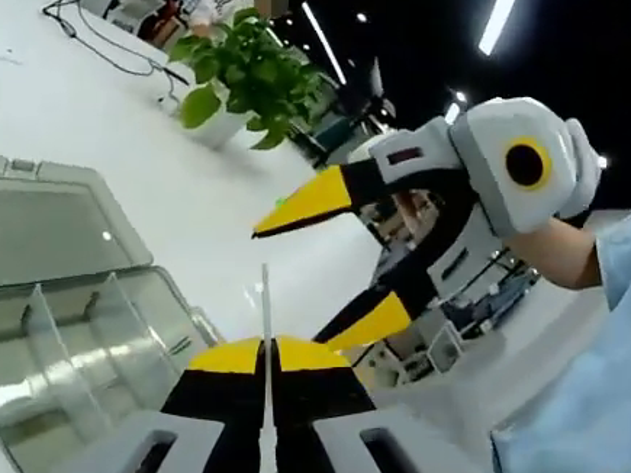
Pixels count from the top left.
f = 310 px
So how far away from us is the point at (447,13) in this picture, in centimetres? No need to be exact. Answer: Close to 247 cm.
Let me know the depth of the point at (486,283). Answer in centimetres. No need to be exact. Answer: Roughly 431 cm.
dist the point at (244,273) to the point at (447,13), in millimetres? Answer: Estimated: 3573 mm.
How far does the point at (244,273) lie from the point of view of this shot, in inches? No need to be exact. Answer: The camera is 15 in from the point at (244,273).
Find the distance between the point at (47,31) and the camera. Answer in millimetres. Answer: Maybe 312 mm.
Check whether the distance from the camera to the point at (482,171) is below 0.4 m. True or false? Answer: true
